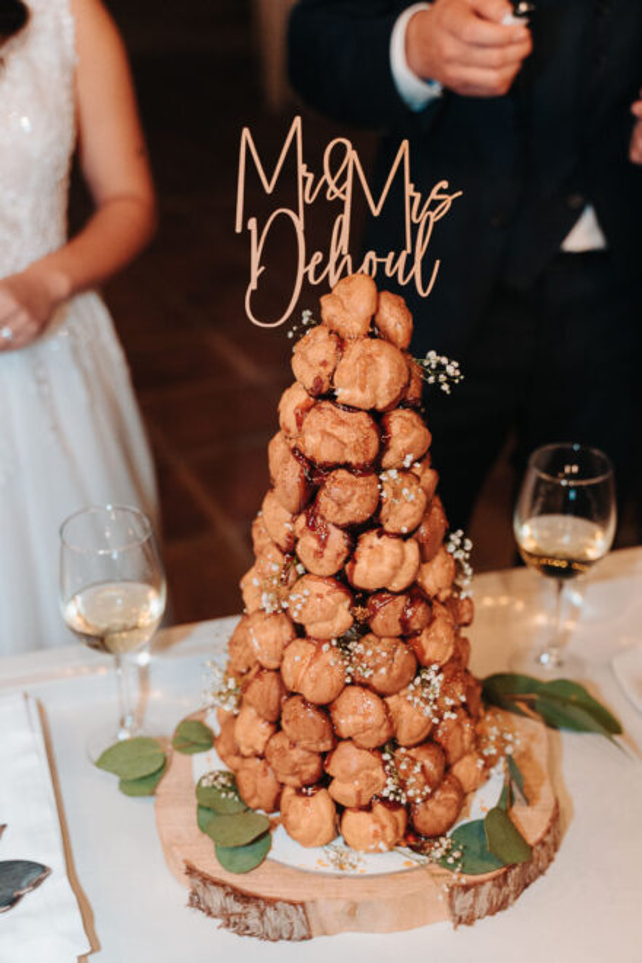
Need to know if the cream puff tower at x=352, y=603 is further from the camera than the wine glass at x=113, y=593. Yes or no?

No.

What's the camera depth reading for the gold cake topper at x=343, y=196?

1.14 m.

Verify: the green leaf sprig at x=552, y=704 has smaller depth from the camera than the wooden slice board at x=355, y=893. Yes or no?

No.

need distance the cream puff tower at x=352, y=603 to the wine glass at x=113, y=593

0.28 m.

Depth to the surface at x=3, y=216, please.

1.86 m.

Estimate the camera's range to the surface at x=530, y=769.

1.31 m.

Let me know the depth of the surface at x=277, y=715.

1.23 m.

